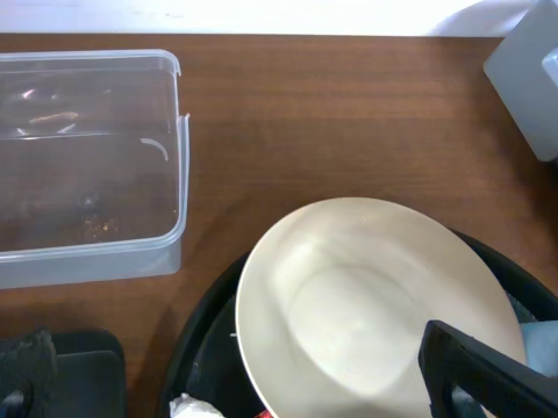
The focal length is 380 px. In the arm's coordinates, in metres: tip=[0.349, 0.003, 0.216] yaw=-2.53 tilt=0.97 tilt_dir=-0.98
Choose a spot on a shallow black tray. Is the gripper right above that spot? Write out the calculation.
Shallow black tray: pixel (207, 375)
Spot straight below the gripper: (227, 397)
Error right in the image ≈ -0.016 m
Error up in the image ≈ 0.016 m
Image right, in the arm's axes = (cos(yaw), sin(yaw)) = (cos(-2.53), sin(-2.53)) = (-0.819, -0.574)
Image up, in the arm's axes = (-sin(yaw), cos(yaw)) = (0.574, -0.819)
Move = error right · image right + error up · image up = -0.016 · (-0.819, -0.574) + 0.016 · (0.574, -0.819) = (0.022, -0.004) m
Goal = tip + move = (0.349, 0.003) + (0.022, -0.004) = (0.371, -0.001) m
Distance to move = √(0.022² + (-0.004)²) = 0.022 m
Lined up (within 0.02 m)? 0.022 ≥ 0.02, so no
